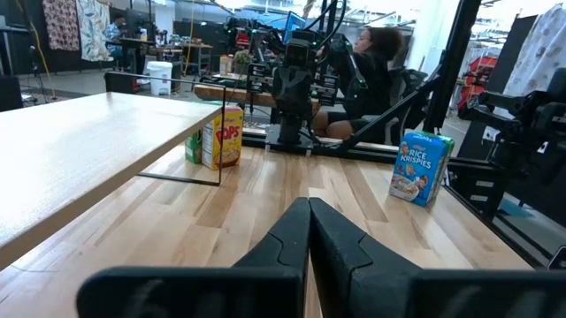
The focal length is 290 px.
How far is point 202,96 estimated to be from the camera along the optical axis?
1705mm

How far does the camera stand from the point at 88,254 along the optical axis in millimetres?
327

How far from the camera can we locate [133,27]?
453.4 centimetres

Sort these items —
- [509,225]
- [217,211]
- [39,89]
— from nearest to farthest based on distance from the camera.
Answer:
[217,211]
[509,225]
[39,89]

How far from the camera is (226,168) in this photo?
2.020 feet

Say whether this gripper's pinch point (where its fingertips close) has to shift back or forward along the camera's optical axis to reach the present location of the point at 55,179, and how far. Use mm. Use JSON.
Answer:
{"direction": "forward", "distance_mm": 76}

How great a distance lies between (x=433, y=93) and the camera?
70.9 cm

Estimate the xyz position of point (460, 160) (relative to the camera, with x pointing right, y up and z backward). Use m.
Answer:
(0.486, 0.002, -0.786)

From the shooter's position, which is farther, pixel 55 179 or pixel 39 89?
pixel 39 89

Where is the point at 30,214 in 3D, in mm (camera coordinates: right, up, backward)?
(-136, -28, -151)

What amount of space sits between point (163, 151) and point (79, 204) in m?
0.113

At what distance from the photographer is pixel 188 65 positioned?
475.0 centimetres

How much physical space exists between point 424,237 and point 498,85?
378.6cm

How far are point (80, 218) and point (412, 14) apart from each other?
15.534ft

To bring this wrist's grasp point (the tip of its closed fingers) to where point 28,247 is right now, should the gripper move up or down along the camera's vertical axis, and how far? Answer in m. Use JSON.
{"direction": "down", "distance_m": 0.024}

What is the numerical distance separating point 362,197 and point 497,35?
168.24 inches

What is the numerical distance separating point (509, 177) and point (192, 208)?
0.816 meters

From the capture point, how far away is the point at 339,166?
2.311 ft

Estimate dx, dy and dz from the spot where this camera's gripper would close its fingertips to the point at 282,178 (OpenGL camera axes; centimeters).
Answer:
(-1.5, -1.8, -48.5)

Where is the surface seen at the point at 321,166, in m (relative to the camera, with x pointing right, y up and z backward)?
(0.088, -0.013, -0.690)

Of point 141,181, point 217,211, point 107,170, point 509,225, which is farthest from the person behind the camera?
point 509,225

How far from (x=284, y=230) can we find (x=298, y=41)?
596mm

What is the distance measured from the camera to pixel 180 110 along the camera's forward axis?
0.418 m

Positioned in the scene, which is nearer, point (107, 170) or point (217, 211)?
point (107, 170)

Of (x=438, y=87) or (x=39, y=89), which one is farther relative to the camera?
(x=39, y=89)

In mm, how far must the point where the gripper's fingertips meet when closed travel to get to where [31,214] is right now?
151

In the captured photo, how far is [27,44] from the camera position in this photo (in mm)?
3300
